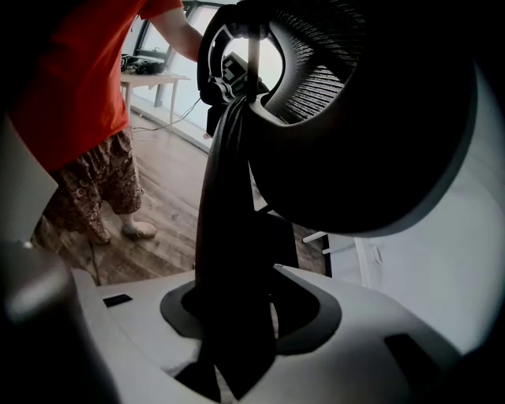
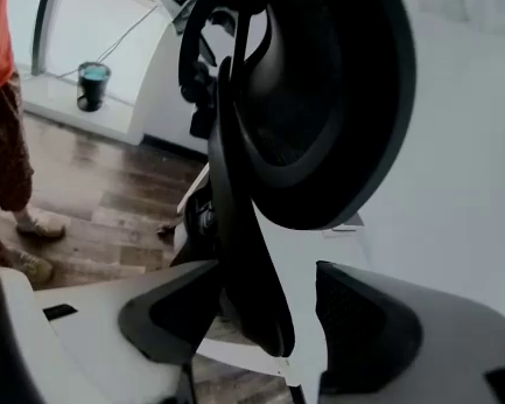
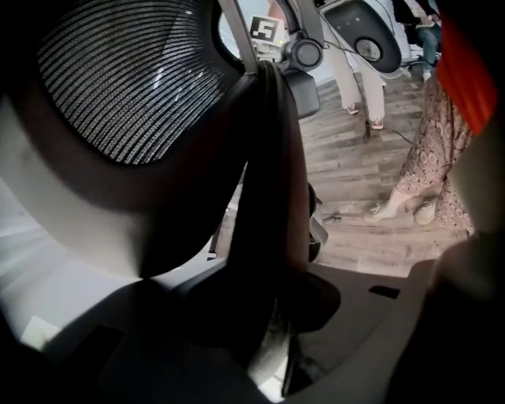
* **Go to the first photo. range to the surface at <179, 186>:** 101.5 cm
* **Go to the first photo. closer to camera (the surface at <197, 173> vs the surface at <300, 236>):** The surface at <197, 173>
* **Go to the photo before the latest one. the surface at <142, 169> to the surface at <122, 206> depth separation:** 18.0 cm
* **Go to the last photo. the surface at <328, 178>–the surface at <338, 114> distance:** 78.6 cm
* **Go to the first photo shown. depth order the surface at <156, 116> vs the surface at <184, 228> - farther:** The surface at <156, 116>
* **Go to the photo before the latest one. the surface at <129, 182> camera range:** 101.2 cm
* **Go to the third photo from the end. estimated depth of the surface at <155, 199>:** 82.7 cm
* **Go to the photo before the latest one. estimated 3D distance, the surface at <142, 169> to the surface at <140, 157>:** 11.1 cm
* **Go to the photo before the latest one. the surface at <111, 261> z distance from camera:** 77.4 cm
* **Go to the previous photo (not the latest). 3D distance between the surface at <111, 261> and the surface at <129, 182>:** 48.8 cm
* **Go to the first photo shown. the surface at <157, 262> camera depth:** 62.3 cm
